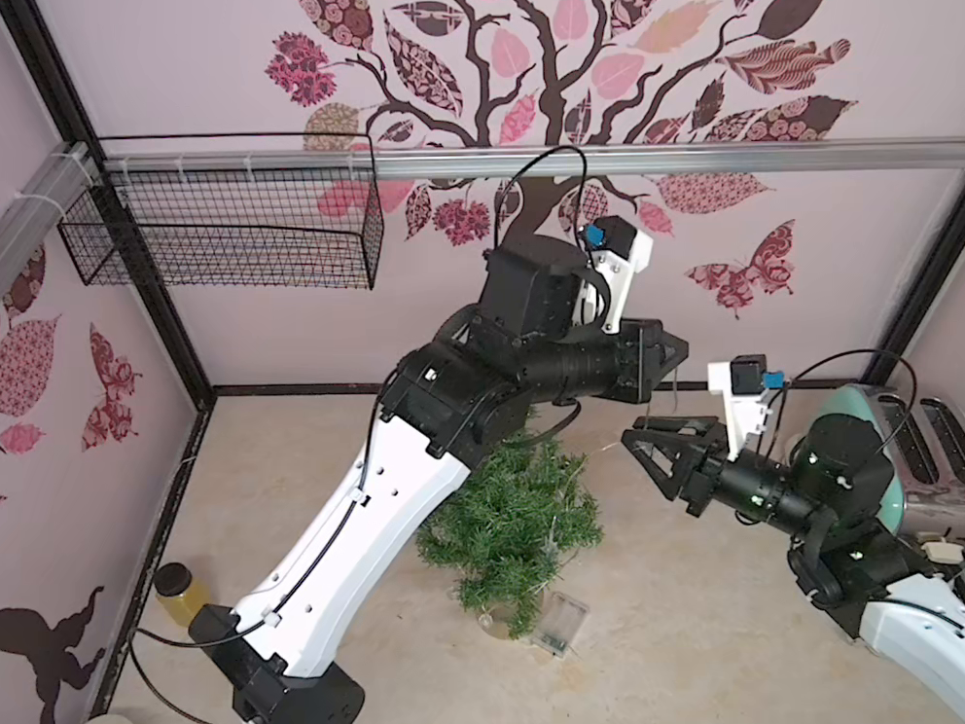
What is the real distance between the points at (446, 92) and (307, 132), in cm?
19.2
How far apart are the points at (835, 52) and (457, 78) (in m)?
0.47
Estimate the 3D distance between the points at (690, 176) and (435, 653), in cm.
75.4
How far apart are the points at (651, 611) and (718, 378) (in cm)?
44.0
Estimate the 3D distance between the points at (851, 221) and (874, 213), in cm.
3.1
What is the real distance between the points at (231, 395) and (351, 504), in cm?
88.8
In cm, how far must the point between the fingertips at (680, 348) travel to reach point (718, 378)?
4.4
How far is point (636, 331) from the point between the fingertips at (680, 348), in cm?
11.1
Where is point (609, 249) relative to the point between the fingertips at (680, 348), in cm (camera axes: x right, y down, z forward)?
-7.7, -6.7, -8.4
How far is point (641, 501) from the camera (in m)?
1.08
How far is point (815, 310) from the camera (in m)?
1.19
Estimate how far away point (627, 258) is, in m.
0.57
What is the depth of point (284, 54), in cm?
85.7
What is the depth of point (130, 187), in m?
0.94
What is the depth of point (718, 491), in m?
0.66
